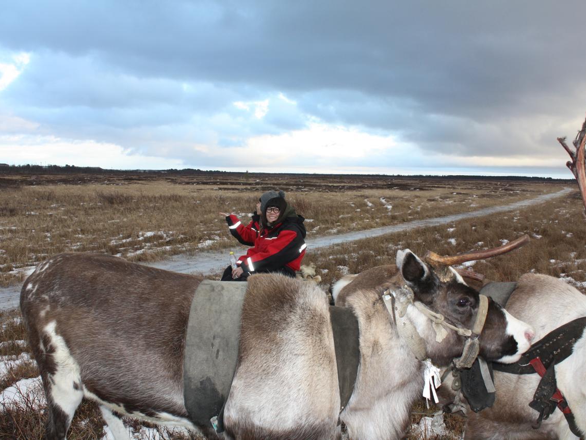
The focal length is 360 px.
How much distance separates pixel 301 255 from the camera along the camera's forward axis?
18.9 feet

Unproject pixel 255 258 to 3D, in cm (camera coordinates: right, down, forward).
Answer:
(-55, 57, 525)

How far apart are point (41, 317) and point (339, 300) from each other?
247cm

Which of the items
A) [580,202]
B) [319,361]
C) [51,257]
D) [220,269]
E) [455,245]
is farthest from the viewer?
[580,202]

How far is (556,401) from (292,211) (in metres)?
3.94

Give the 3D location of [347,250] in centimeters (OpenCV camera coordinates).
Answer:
(197, 112, 1313)

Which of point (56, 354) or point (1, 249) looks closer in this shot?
point (56, 354)

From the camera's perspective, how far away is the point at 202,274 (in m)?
10.0

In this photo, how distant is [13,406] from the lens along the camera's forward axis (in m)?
3.83

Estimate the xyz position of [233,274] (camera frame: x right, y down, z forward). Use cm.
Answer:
(-86, 79, 525)

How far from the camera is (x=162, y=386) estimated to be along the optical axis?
266 centimetres

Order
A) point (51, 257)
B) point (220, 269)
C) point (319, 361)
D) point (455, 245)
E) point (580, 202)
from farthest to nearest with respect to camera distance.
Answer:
point (580, 202)
point (455, 245)
point (220, 269)
point (51, 257)
point (319, 361)

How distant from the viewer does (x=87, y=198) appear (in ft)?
96.8

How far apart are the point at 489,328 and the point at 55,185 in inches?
2110

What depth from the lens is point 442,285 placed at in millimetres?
2841

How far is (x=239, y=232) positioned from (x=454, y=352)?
443 cm

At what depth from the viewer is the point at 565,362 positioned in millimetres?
3092

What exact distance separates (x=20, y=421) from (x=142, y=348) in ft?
6.85

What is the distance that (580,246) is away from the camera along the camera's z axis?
1303 centimetres

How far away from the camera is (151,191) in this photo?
4027cm

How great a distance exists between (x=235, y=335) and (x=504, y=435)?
2790 millimetres

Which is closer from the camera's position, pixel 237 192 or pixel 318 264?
pixel 318 264

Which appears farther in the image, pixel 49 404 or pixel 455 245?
pixel 455 245
